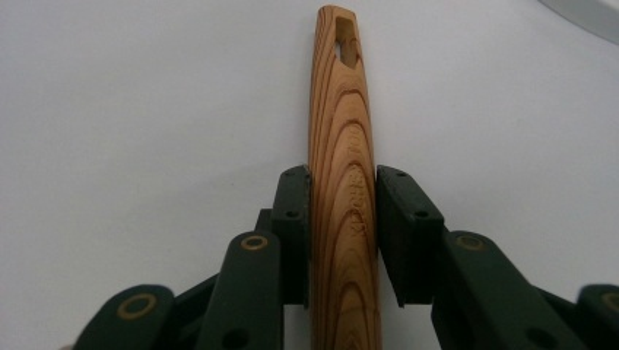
distance camera to the point at (409,253): 7.3 centimeters.
sensor-to-point at (142,172) distance: 11.6 centimeters.
distance camera to the point at (47,146): 11.8 centimeters.
point-to-point distance the point at (548,32)–the point at (10,226): 21.8 centimeters.
distance camera to the point at (161,124): 12.0 centimeters.
distance camera to the point at (10,226): 11.1 centimeters.
